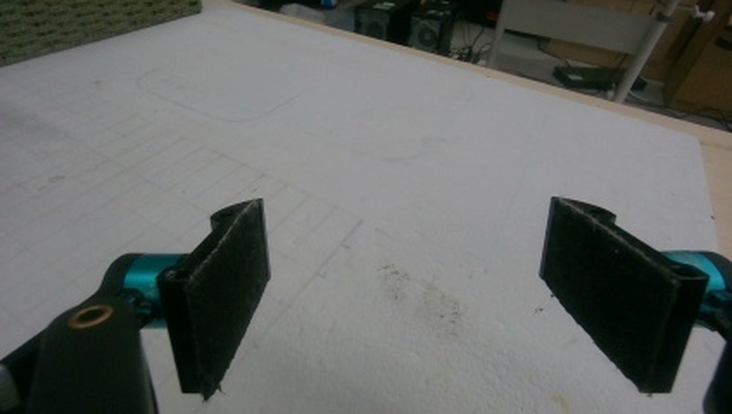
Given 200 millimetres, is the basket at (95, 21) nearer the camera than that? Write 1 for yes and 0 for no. 0
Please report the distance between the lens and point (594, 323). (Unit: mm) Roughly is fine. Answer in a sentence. From the viewpoint of this photo, point (594, 323) is 81 millimetres away.
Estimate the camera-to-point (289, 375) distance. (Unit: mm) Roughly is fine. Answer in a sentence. Point (289, 375) appears at a camera distance of 158 millimetres.
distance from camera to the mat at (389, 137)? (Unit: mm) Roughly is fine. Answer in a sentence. The range from the camera to the mat at (389, 137) is 299 millimetres.
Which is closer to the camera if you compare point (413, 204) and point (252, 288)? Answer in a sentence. In the depth comparison of point (413, 204) and point (252, 288), the closer one is point (252, 288).
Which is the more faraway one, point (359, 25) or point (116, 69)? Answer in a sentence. Depth comparison of point (359, 25) and point (116, 69): the farther is point (359, 25).
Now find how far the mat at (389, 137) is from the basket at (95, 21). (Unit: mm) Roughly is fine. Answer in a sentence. The actual distance between the basket at (95, 21) and the mat at (389, 137) is close to 358 millimetres.
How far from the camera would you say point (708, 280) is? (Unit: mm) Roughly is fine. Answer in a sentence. The depth of point (708, 280) is 60 millimetres.
